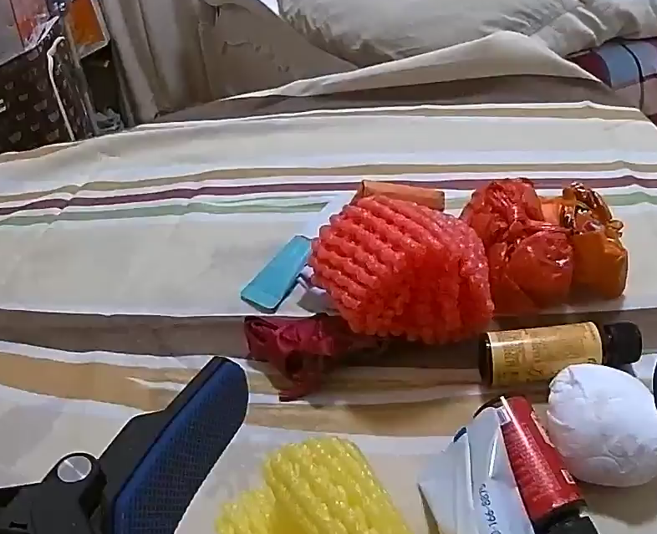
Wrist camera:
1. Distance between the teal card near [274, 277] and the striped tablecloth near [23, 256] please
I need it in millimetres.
about 218 millimeters
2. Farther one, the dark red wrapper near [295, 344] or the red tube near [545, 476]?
the dark red wrapper
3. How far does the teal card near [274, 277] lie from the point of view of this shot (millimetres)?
about 283 millimeters
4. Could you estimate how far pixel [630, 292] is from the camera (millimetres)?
about 231 millimeters
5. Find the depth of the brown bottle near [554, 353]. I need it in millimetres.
about 194 millimeters
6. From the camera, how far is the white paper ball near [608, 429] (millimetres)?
about 153 millimeters
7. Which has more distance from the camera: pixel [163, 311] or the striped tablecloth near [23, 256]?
the striped tablecloth near [23, 256]
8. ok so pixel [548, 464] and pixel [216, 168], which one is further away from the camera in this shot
pixel [216, 168]
